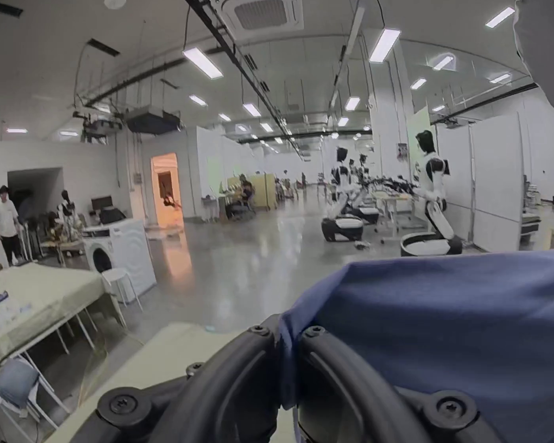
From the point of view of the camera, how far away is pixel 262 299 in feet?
7.015

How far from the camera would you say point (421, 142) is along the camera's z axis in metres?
1.985

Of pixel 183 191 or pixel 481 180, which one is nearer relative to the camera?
pixel 481 180

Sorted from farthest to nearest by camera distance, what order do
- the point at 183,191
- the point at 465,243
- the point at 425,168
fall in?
the point at 183,191 → the point at 465,243 → the point at 425,168

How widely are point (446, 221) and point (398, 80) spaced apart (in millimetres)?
4741

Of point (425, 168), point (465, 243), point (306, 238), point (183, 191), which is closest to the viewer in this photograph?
point (425, 168)

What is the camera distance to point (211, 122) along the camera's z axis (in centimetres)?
766.1

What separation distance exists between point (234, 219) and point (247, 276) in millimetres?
4141

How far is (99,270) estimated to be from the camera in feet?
6.553

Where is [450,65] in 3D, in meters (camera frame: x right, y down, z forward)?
(5.703, -5.274, 4.731)

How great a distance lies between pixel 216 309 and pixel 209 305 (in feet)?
0.434

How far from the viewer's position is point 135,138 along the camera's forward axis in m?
6.334

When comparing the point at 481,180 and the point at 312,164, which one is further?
the point at 312,164

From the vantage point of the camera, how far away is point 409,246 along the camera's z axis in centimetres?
220.9

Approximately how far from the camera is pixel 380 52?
3.069 meters

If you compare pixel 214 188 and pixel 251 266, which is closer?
pixel 251 266

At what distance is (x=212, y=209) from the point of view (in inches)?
280.56

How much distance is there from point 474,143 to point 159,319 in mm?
4320

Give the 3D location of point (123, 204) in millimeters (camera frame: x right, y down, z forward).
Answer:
(-5017, -529, 6281)

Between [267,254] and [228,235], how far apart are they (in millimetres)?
1762

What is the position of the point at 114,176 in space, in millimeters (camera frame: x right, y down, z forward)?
(-5382, -1455, 6082)

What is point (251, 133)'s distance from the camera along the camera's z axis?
772.3 cm

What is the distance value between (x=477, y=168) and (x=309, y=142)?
5.736 meters
